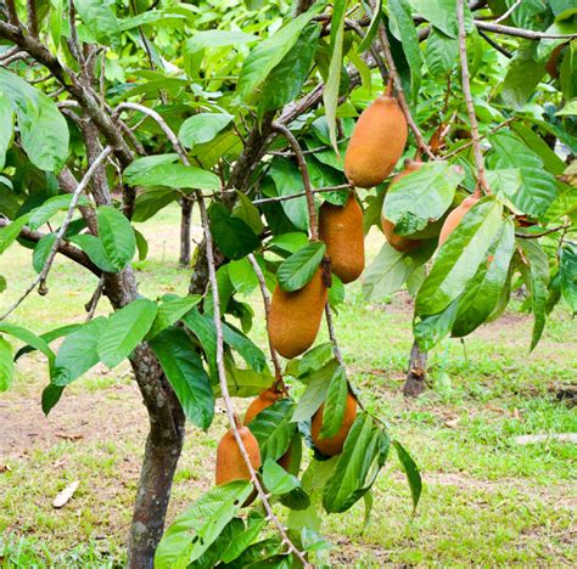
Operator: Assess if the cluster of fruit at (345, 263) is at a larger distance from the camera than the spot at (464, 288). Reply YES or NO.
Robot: YES.
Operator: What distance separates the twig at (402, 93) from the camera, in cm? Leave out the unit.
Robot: 242.0
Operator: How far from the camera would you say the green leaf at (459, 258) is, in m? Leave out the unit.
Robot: 2.093
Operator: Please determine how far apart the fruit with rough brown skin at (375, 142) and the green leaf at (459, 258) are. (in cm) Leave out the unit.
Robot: 36.8
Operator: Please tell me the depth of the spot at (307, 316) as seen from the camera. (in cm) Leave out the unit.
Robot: 263.5
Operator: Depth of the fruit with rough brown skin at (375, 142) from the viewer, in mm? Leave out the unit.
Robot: 2365
